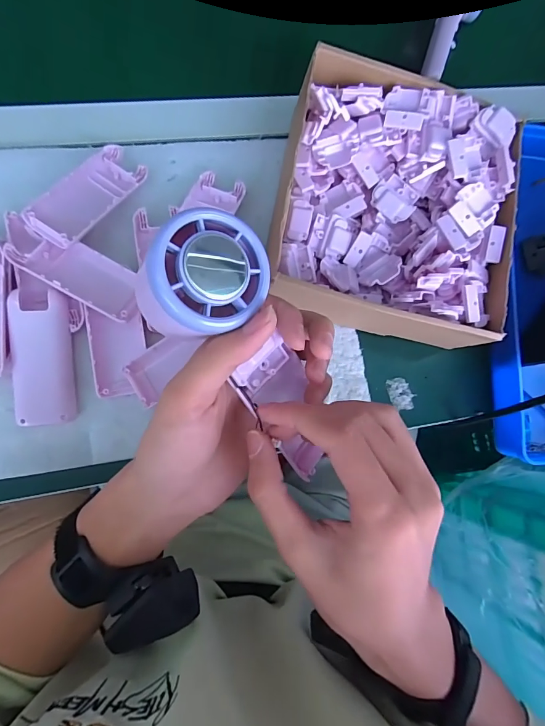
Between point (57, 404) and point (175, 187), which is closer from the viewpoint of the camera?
point (57, 404)

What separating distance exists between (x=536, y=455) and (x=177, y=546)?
0.376m

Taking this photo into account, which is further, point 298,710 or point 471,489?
point 471,489

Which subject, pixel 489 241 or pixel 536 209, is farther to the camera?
pixel 536 209

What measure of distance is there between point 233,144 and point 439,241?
209 millimetres

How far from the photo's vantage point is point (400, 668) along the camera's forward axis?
20.5 centimetres

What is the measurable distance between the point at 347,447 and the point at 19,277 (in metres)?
0.288

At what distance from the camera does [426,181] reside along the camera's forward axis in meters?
0.345

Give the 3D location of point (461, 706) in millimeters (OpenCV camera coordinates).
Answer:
(105, 192, 220)

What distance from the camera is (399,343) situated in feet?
1.236

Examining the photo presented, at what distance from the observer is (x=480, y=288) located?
328mm

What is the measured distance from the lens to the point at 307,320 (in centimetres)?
21.5

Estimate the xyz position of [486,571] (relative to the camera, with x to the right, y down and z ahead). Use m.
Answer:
(0.250, 0.244, 0.461)

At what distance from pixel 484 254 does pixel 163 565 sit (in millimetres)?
347

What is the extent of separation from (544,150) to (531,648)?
0.500 m

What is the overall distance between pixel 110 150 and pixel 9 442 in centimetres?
25.7

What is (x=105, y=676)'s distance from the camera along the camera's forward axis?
24.0 cm

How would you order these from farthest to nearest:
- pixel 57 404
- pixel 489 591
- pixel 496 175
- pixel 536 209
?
pixel 489 591 → pixel 536 209 → pixel 496 175 → pixel 57 404

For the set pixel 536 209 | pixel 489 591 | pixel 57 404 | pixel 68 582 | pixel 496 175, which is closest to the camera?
pixel 68 582

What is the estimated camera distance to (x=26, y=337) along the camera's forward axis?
30.1cm

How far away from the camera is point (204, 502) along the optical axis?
0.754 feet

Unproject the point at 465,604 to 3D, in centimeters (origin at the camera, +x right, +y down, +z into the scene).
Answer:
(24.8, 31.1, 50.8)

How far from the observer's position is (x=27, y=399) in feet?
0.989
